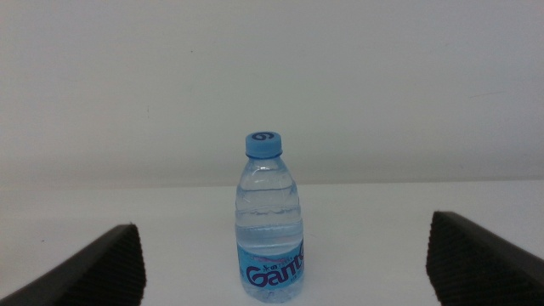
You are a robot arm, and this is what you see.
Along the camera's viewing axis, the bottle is 33 cm out.
